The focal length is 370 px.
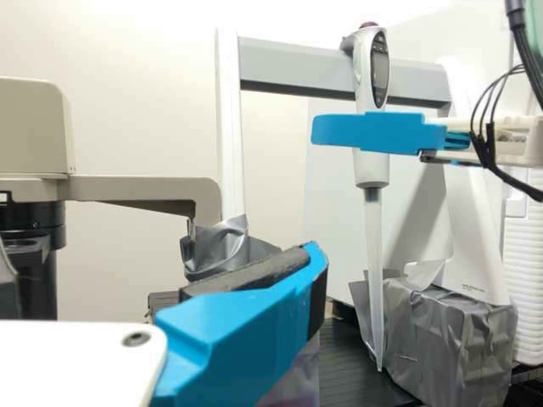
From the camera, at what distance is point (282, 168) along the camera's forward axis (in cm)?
121.5

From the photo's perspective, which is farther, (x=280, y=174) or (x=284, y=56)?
(x=280, y=174)

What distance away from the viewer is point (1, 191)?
0.253 metres

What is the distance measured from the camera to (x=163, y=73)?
3.542 feet

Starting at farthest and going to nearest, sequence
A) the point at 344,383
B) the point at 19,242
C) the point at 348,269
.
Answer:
the point at 348,269, the point at 344,383, the point at 19,242

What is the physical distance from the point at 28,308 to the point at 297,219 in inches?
39.28

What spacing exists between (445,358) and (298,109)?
976 millimetres

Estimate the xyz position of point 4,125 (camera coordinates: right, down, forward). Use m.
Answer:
(-0.181, -0.054, 0.254)

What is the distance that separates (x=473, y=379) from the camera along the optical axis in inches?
14.81

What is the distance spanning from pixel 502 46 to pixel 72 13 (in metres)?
1.050

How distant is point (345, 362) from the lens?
0.493m

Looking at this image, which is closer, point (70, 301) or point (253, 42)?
point (253, 42)

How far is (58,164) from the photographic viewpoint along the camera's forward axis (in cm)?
26.9

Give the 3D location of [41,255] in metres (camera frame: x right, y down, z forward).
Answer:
(-0.139, 0.031, 0.227)

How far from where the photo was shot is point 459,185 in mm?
415

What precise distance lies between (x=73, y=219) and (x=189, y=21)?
661 millimetres

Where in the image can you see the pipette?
[372,105]

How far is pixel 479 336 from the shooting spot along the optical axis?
37.2 centimetres
